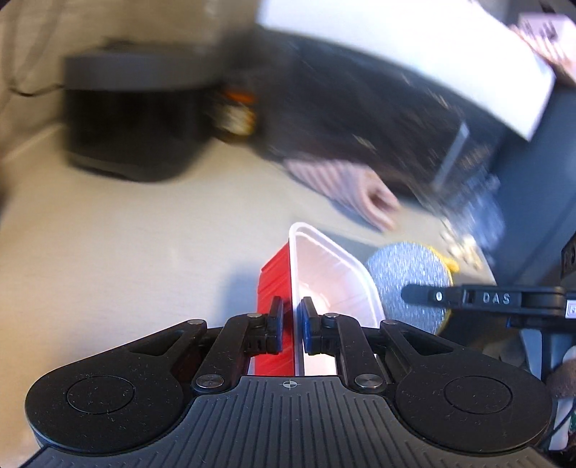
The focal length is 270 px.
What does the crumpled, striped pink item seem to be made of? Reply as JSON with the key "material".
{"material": "fabric"}
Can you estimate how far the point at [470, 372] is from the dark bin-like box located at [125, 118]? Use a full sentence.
The vector from the dark bin-like box located at [125, 118] to the point at [470, 372] has a length of 0.478 m.
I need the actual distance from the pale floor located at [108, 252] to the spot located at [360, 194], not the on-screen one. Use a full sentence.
The spot located at [360, 194] lies at a distance from the pale floor located at [108, 252] of about 0.392 m.
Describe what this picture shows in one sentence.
A black gripper holds up a thin red and white item over a pale surface, with dark containers, a striped pink cloth and a second gripper in the background.
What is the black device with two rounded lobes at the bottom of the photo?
It is a robotic gripper.
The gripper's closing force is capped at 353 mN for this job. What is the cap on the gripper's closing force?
The closing force is capped at 353 mN.
